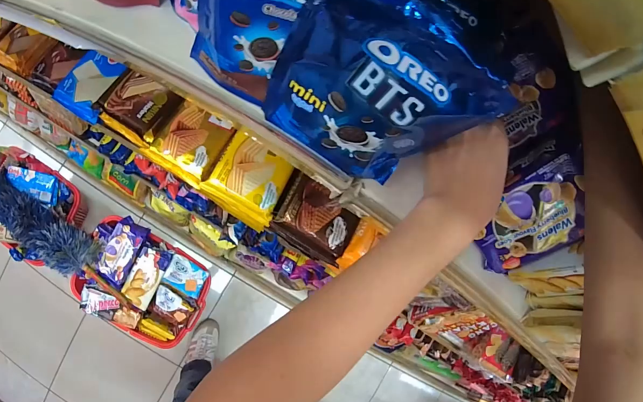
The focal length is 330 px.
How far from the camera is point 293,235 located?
15.45 inches

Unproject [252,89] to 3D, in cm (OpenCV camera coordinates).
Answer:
(-5.3, -9.1, 25.5)

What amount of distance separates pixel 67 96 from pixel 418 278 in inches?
19.88

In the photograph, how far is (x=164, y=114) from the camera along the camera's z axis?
423 millimetres

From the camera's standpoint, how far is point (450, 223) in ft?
0.74

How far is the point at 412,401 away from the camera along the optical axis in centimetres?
131.1

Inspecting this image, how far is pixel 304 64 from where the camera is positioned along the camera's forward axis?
0.695 ft

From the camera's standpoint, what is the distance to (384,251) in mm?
224

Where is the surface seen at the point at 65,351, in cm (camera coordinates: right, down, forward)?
(-88.2, 51.7, 81.7)

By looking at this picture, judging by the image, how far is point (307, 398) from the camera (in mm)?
188

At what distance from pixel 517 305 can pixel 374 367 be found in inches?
42.48

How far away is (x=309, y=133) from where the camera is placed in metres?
0.25

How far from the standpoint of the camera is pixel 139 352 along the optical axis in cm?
86.7

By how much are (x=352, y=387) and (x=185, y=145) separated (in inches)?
49.22

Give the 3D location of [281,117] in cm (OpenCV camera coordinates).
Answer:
(-3.0, -6.6, 25.5)

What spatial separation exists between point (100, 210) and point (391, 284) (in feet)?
3.63

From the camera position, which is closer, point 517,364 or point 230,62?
point 230,62

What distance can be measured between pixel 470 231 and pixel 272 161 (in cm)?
26.6

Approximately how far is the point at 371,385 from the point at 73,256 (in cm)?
122.8
